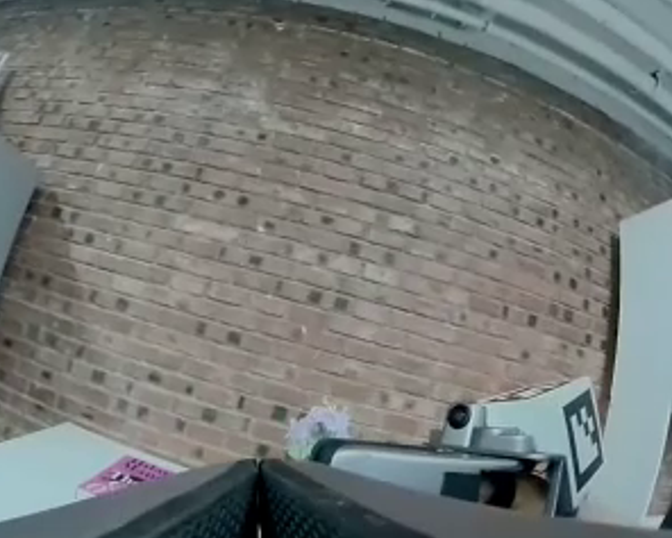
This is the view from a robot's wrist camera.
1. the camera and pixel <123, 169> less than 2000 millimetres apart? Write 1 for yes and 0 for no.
1
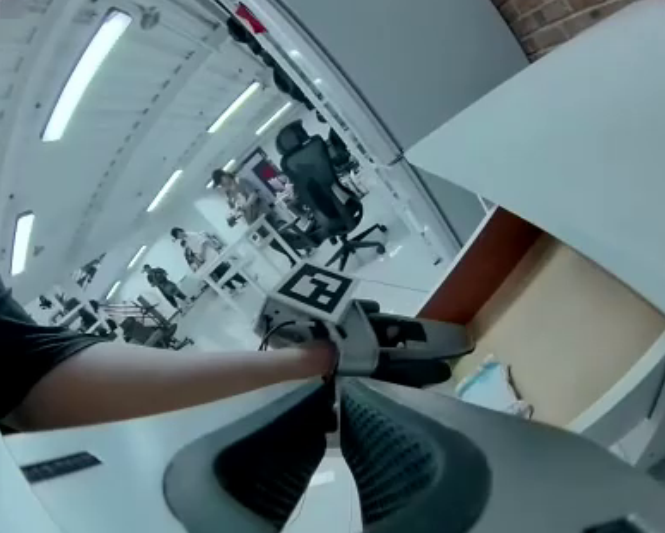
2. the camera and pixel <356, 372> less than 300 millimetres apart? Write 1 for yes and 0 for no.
1
